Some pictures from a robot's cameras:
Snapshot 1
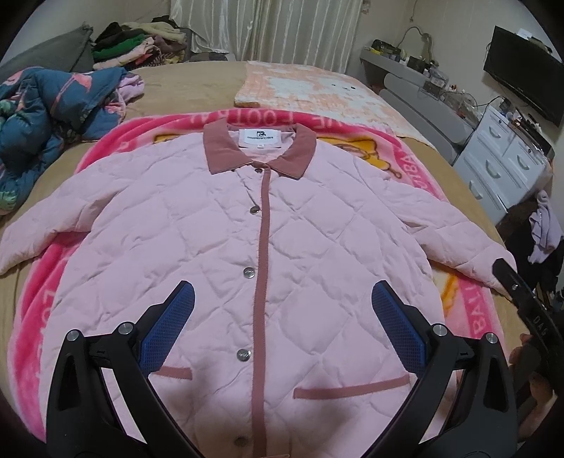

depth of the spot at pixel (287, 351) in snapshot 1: 19.1 cm
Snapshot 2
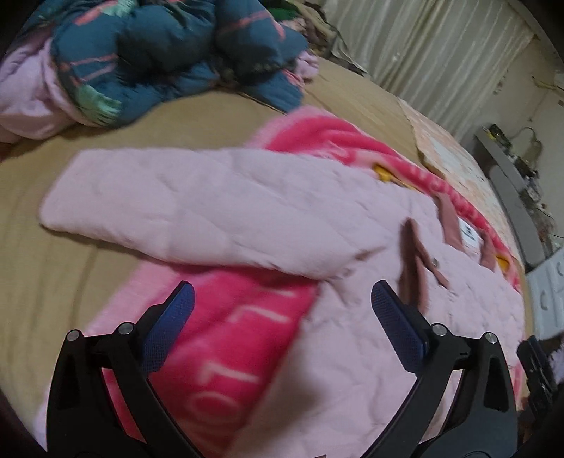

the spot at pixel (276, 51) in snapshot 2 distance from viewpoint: 38.2 cm
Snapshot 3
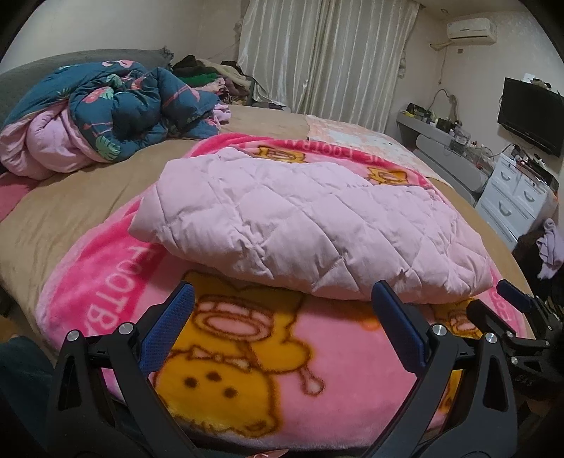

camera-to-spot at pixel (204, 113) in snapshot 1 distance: 46.1 cm
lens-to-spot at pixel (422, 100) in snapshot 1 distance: 122.1 cm
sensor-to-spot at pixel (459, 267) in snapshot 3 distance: 23.7 cm
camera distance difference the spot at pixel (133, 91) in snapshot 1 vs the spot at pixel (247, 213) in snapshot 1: 29.1 cm
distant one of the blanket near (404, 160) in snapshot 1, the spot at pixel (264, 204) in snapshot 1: the blanket near (404, 160) in snapshot 1
